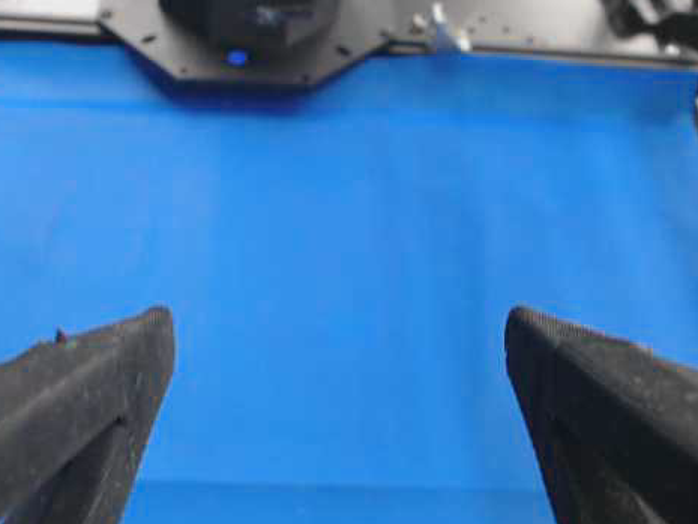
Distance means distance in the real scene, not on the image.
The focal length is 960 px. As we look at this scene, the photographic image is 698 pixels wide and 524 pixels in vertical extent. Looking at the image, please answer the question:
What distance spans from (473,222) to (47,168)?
25.7cm

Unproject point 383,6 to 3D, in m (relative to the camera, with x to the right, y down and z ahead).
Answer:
(0.024, -0.177, 0.668)

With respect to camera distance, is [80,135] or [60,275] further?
[80,135]

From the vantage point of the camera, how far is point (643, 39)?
725mm

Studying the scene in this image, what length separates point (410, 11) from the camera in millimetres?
714

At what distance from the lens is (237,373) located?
490 mm

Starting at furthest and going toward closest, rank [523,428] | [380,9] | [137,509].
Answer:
[380,9] > [523,428] > [137,509]

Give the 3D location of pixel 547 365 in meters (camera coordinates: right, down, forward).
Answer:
(0.029, 0.015, 0.141)

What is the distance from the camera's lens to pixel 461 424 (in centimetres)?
48.5

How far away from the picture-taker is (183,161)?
583 millimetres

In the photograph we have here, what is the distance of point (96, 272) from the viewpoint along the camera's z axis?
52.1 centimetres

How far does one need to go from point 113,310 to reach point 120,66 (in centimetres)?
19.6

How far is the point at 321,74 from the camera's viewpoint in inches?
24.21

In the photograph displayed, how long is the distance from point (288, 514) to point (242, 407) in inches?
2.43

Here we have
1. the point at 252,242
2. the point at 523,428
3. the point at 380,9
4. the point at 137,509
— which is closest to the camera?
the point at 137,509

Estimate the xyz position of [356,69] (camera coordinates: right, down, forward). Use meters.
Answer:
(0.005, -0.128, 0.641)

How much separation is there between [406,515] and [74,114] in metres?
0.328

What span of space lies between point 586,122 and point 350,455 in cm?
30.7

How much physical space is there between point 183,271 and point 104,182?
0.083m

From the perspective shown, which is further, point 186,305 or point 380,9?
point 380,9

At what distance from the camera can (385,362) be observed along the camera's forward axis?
0.504 m

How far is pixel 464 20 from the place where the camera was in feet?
2.342
